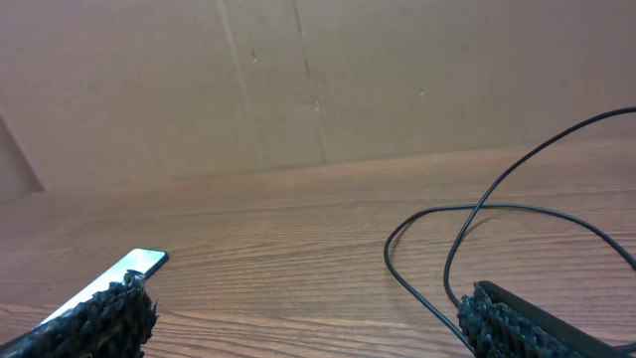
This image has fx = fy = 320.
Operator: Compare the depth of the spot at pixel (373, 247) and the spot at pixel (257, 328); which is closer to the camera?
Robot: spot at pixel (257, 328)
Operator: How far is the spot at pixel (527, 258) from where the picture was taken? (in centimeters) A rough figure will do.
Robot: 33
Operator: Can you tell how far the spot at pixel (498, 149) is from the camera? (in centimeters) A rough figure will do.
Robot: 55
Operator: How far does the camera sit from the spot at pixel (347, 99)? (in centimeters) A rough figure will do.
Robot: 59
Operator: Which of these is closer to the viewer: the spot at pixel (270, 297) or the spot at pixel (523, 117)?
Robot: spot at pixel (270, 297)
